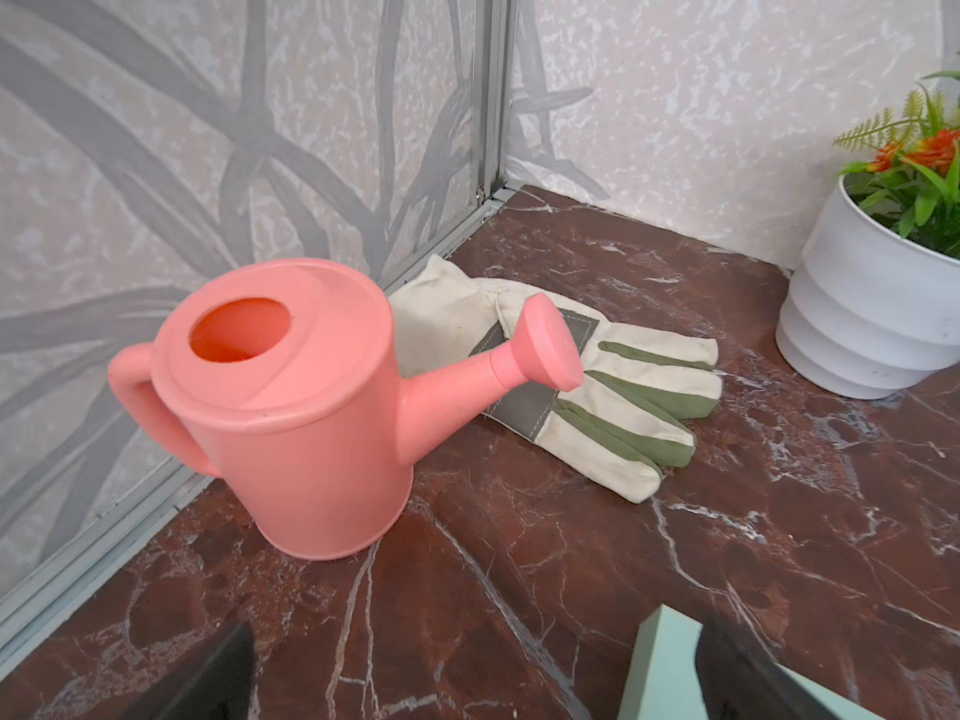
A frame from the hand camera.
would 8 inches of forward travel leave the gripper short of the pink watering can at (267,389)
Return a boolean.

False

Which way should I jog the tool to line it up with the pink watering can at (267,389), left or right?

Pretty sure it's left.

